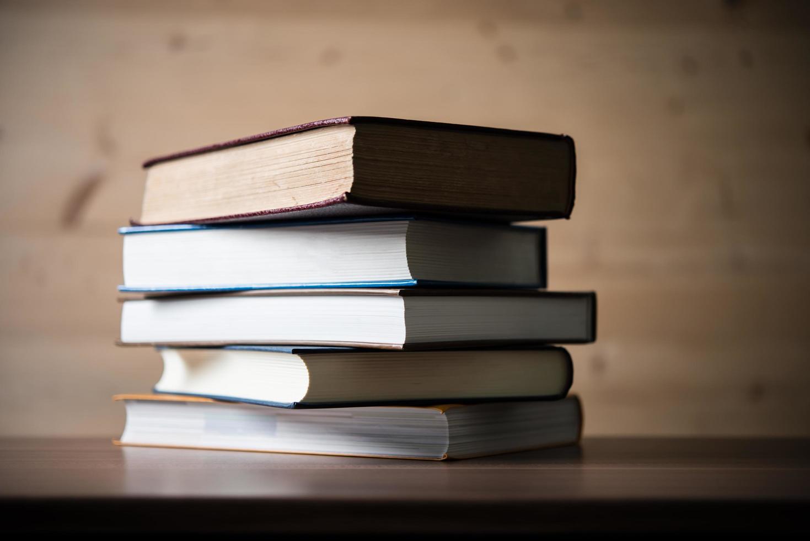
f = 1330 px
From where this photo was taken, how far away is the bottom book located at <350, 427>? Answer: About 68.4 cm.
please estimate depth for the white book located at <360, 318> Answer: About 67.3 cm.
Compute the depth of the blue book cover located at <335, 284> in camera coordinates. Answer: About 68.3 cm.
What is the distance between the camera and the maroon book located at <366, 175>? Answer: About 65.0 cm.
